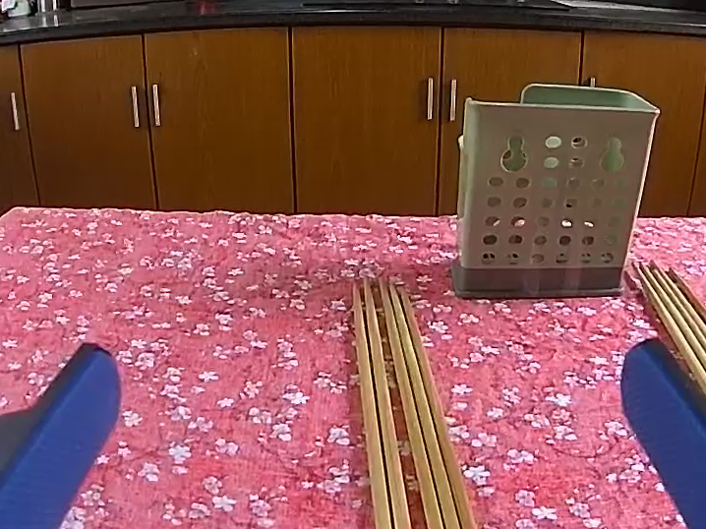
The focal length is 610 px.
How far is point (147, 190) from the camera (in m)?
1.56
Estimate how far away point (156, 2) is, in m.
1.84
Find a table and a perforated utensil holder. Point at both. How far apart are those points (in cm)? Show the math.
Table: at (201, 327), depth ≈ 37.9 cm
Perforated utensil holder: at (550, 195), depth ≈ 39.6 cm
Offset across the image ≈ 24.8 cm
Depth offset = 39.6 - 37.9 = 1.7 cm
Distance = √(offset across the image² + depth offset²) = √(24.8² + 1.7²) = 24.9 cm
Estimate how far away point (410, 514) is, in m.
0.24
